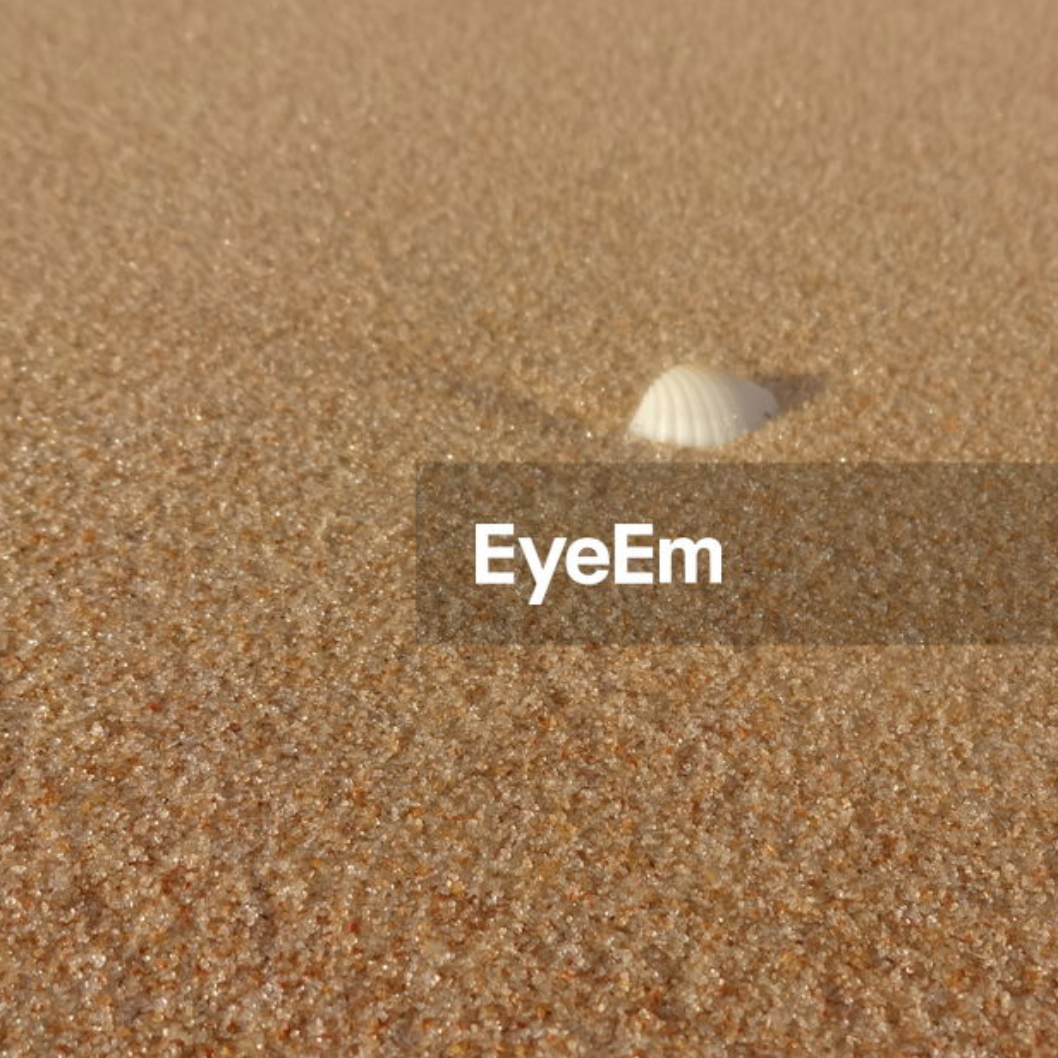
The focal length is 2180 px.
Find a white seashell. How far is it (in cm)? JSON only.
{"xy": [699, 409], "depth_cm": 28.7}
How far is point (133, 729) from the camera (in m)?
0.239
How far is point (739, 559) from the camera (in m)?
0.270
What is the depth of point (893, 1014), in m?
0.213
